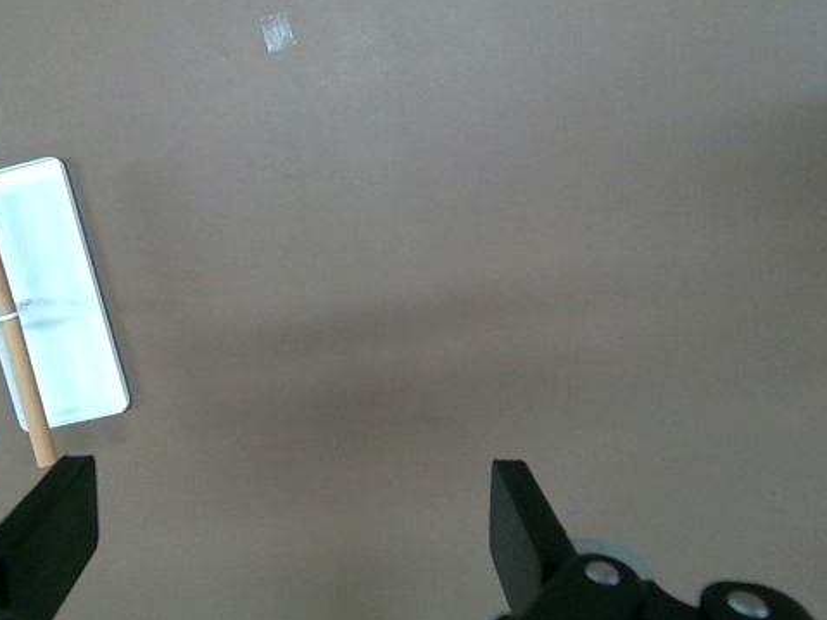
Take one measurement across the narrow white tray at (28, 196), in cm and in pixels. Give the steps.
Physical size ≈ 24.1 cm
Edge pixels: (19, 165), (92, 419)
Apparent size = √((92 - 19)² + (419 - 165)²) = 264 px
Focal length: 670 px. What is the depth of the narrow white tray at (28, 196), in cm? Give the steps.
Distance = focal length × physical size / apparent size = 670 × 24.1 / 264 = 61.2 cm
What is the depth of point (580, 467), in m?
0.595
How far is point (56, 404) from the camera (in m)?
0.617
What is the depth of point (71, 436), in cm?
62.3
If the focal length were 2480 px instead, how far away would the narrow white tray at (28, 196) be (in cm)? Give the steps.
Distance = focal length × physical size / apparent size = 2480 × 24.1 / 264 = 226.4 cm
